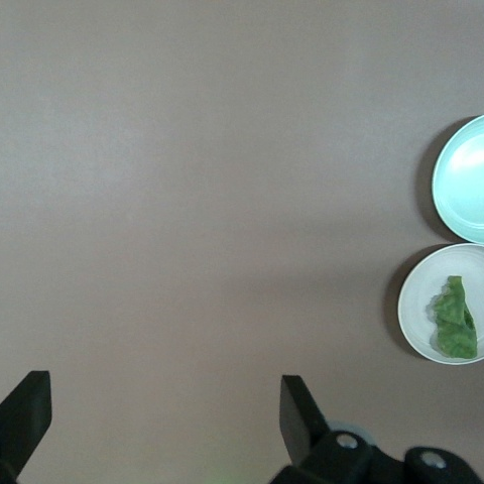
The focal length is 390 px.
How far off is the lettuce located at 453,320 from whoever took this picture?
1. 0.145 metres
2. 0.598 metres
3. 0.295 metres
2. 0.598 metres
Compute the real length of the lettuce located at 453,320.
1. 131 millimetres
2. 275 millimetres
1. 131 millimetres
